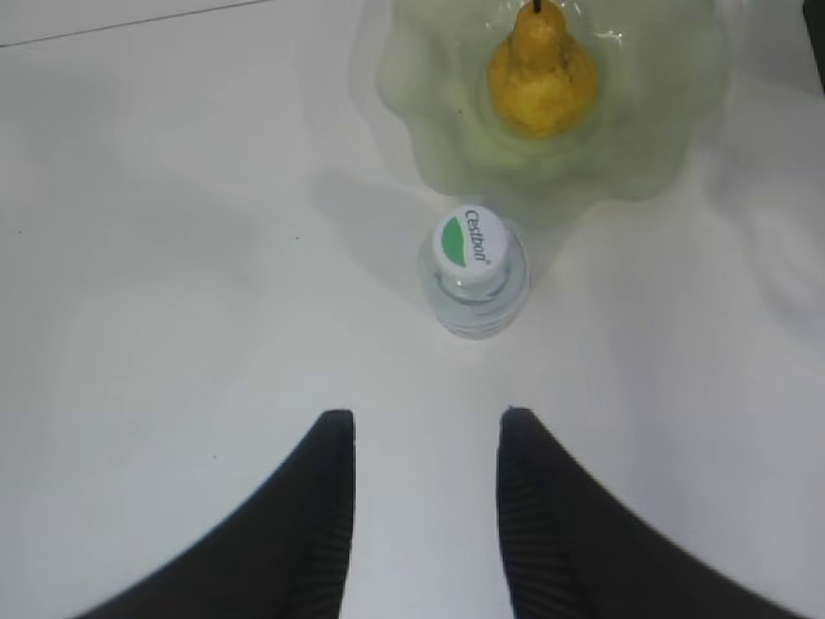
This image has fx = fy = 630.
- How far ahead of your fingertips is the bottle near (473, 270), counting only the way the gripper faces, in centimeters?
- ~14.5 cm
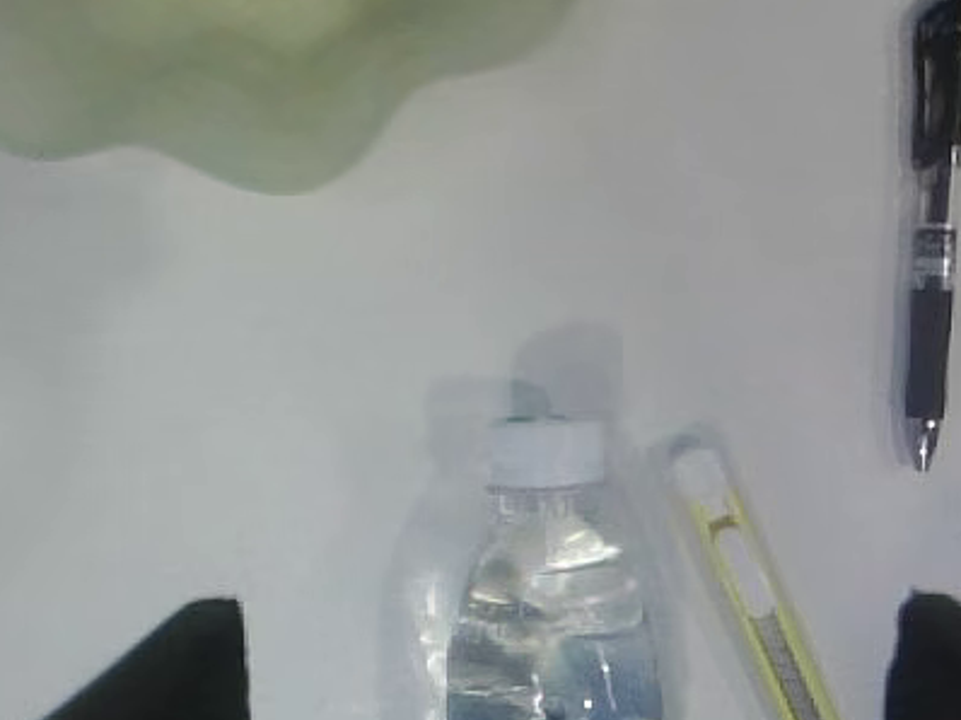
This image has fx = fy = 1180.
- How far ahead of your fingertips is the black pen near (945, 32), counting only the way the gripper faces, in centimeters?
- ~25.9 cm
